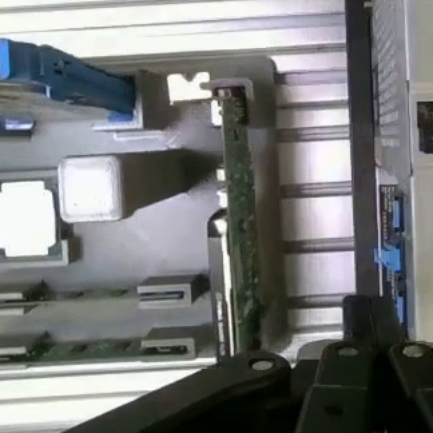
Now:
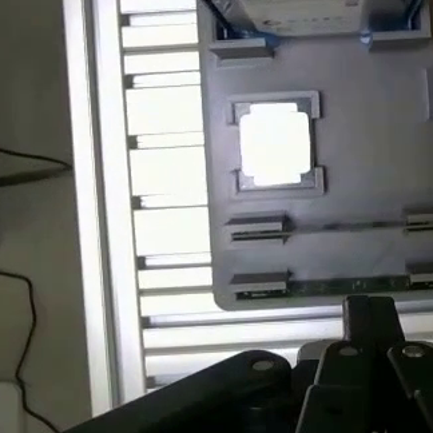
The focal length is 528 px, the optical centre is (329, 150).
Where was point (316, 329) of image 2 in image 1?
[81, 384]
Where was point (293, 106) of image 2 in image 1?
[40, 184]
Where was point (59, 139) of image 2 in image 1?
out of view
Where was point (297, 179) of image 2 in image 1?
[44, 251]
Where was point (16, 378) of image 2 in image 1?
out of view
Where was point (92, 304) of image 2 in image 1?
out of view
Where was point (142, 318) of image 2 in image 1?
out of view
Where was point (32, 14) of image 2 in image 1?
out of view
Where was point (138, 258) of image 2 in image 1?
out of view
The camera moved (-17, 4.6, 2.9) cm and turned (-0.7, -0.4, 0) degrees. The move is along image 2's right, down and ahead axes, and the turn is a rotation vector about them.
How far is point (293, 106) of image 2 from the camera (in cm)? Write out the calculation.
In image 1: (40, 184)
Lens distortion: small
Without the rotation = (40, 184) rotated by (0.7, 0.4, 0) degrees = (45, 177)
Disparity in x = 45 - 293 = -248 px
Pixels from centre = 45 - 329 = -284 px
Depth = (focal length * move right - pixels from centre * move ahead) / disparity = (528 * (-17) - (-284) * 2.9) / (-248) = (-8976 - (-823.6)) / (-248) = -8152.4 / (-248) = 32.9 cm
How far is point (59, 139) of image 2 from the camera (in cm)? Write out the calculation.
In image 1: out of view, so can't triangulate
Estimated depth: about 115.7 cm
